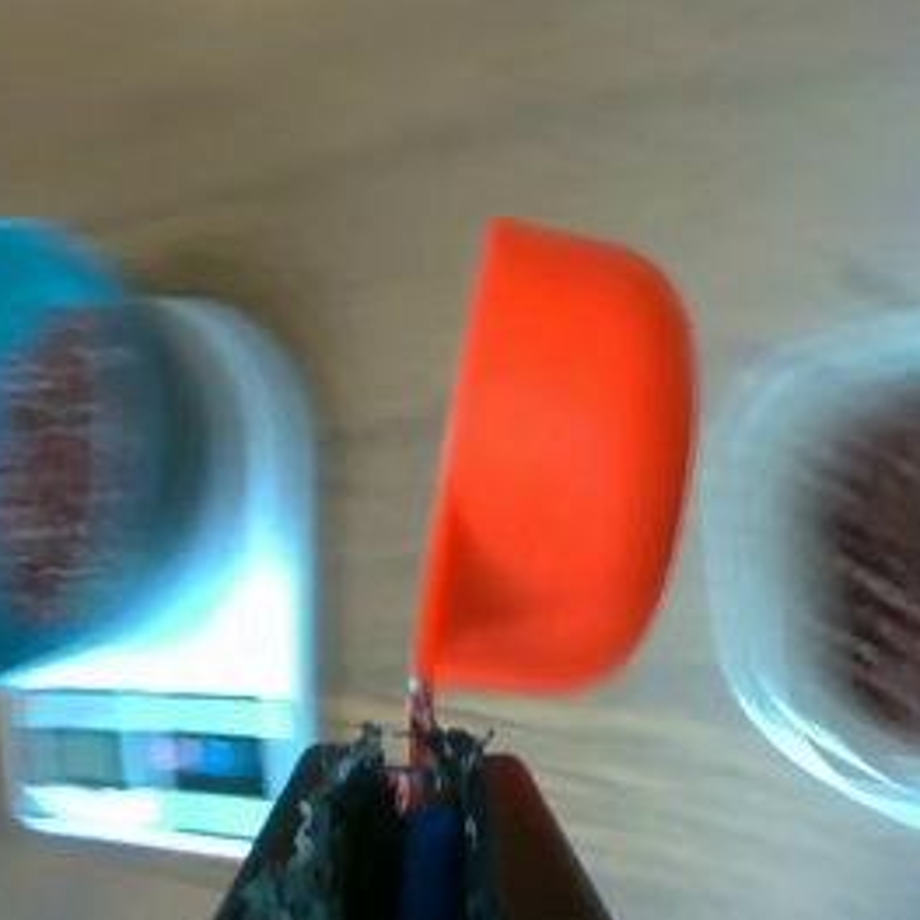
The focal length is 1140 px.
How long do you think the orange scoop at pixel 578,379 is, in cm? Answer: about 5.4 cm
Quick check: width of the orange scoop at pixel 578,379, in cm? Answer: about 2.8 cm
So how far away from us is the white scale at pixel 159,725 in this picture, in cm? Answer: about 45.1 cm
